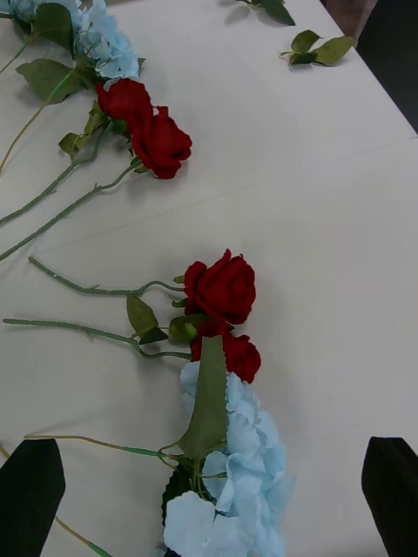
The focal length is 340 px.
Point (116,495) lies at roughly 36 cm from the camera.
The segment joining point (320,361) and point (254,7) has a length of 64 cm.
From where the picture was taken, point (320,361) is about 39 cm away.
